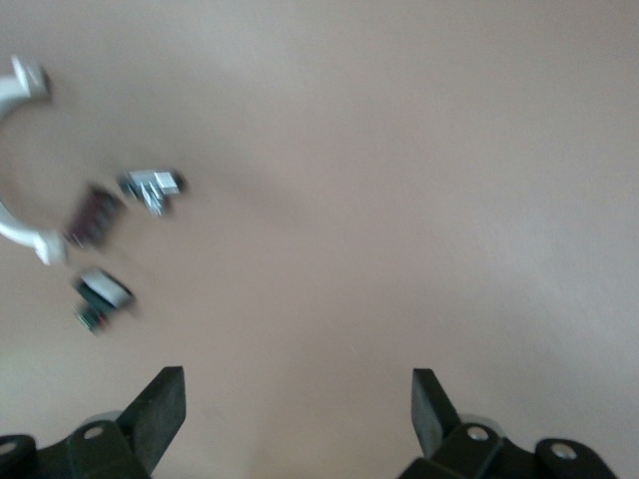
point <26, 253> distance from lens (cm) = 42.9
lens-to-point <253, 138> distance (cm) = 37.8
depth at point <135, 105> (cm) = 38.5
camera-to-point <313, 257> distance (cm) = 39.3
